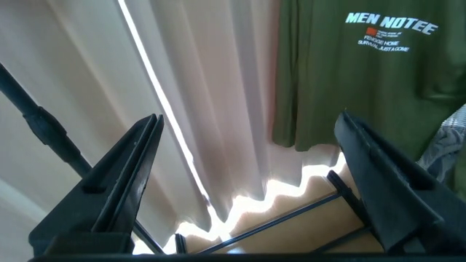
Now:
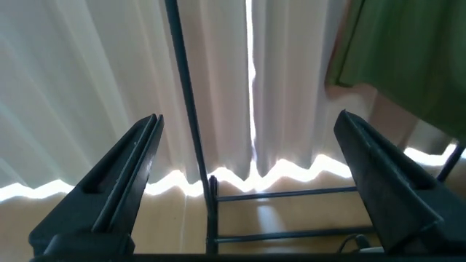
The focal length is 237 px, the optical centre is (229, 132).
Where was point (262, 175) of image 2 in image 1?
[224, 220]
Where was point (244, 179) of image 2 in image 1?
[208, 230]
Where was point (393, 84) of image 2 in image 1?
[315, 139]
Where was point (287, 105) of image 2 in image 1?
[229, 161]
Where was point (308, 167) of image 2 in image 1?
[262, 199]
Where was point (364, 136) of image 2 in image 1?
on the gripper
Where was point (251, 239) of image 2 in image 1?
out of view
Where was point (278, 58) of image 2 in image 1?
[208, 132]
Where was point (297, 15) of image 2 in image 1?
[215, 95]
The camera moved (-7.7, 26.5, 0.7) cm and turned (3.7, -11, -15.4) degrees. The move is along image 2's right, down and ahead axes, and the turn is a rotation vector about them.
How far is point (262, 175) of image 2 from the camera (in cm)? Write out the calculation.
In image 1: (224, 220)
Lens distortion: small
Corrected for the turn = (224, 220) rotated by (-3.7, 11, 15.4) degrees = (244, 240)
Shift in y = 240 − 175 = 65 px
Pixels from centre = 240 − 132 = 108 px
Depth = (focal length × move down − pixels from centre × move ahead) ÷ shift = (237 × 26.5 − 108 × 0.7) ÷ 65 = (6280.5 − 75.6) ÷ 65 = 6204.9 ÷ 65 = 95.5 cm
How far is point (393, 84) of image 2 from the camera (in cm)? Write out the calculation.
In image 1: (315, 139)
Lens distortion: small
Corrected for the turn = (315, 139) rotated by (-3.7, 11, 15.4) degrees = (364, 187)
Shift in y = 187 − 84 = 103 px
Pixels from centre = 187 − 132 = 55 px
Depth = (focal length × move down − pixels from centre × move ahead) ÷ shift = (237 × 26.5 − 55 × 0.7) ÷ 103 = (6280.5 − 38.5) ÷ 103 = 6242 ÷ 103 = 60.6 cm
